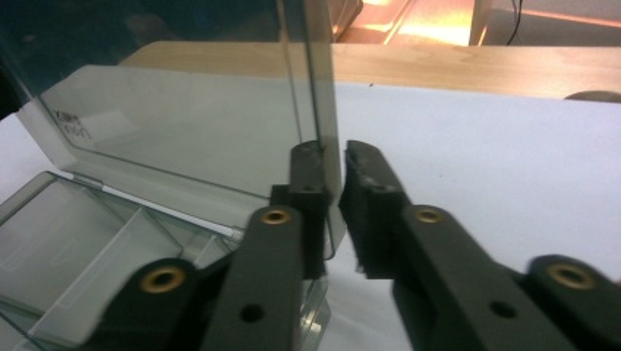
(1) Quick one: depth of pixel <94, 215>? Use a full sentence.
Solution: The scene depth at pixel <94, 215> is 7.1 inches.
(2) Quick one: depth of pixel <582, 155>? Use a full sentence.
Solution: The scene depth at pixel <582, 155> is 6.7 inches.
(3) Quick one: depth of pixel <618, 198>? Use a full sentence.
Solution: The scene depth at pixel <618, 198> is 5.9 inches.
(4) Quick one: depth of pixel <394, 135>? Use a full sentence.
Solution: The scene depth at pixel <394, 135> is 8.3 inches.
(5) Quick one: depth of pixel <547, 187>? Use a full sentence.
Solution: The scene depth at pixel <547, 187> is 6.4 inches.
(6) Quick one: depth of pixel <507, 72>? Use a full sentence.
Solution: The scene depth at pixel <507, 72> is 10.3 inches.
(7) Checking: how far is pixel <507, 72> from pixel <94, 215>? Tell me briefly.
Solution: Straight-line distance, pixel <507, 72> to pixel <94, 215>: 12.4 inches.
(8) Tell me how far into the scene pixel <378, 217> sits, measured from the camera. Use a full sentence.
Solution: Pixel <378, 217> lies at roughly 3.1 inches from the camera.
